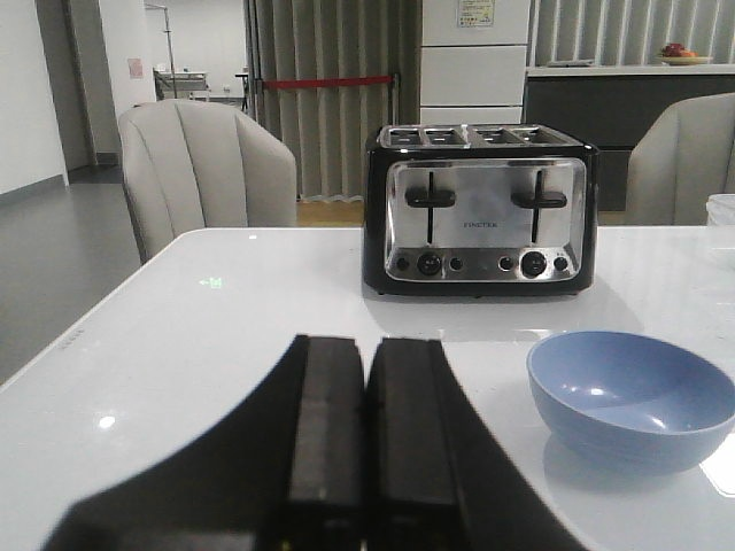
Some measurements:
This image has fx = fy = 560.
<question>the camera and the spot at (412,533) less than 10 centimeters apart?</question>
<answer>Yes</answer>
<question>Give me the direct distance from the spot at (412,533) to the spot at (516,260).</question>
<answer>Roughly 58.1 centimeters</answer>
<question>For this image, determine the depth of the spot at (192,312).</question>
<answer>Roughly 63.4 centimeters</answer>
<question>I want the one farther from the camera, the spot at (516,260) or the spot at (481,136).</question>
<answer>The spot at (481,136)</answer>
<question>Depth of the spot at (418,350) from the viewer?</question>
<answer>Roughly 10.8 centimeters</answer>
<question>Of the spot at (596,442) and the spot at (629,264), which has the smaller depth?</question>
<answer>The spot at (596,442)</answer>
